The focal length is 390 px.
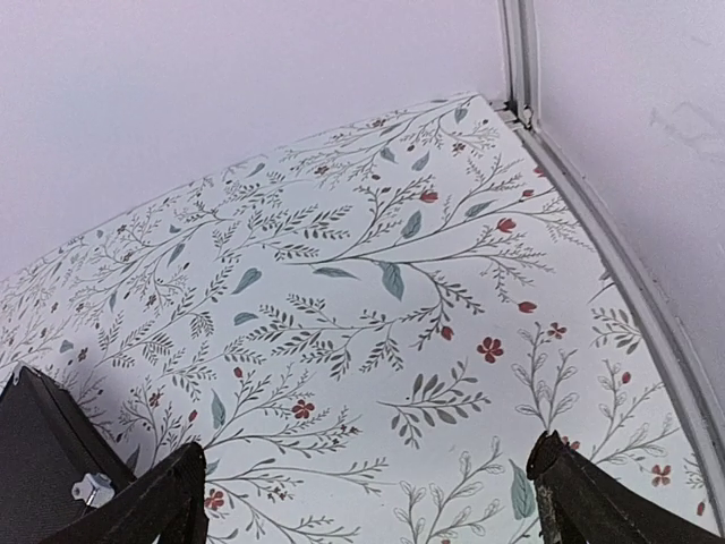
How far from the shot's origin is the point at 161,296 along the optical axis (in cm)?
34.7

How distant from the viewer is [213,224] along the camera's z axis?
0.392 metres

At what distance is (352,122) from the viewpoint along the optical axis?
1.433ft

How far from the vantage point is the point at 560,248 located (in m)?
0.260

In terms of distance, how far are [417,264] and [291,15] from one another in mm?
281

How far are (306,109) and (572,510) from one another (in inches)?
17.25

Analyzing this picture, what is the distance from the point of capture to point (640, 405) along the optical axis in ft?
0.586

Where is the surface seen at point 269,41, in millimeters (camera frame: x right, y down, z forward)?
(-99, -238, 348)

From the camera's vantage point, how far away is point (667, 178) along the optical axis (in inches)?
8.58

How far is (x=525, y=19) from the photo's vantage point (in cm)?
32.4

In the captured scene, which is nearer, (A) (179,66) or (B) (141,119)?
(A) (179,66)

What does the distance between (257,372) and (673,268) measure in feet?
1.083

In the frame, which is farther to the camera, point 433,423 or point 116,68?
point 116,68

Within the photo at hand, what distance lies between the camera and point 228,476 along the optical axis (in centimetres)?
22.2

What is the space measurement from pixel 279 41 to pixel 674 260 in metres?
0.419

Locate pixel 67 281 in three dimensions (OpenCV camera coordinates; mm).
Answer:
(-413, 17, 428)

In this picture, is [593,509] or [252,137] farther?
[252,137]

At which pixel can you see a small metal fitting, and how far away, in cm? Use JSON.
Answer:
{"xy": [85, 490], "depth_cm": 16.8}
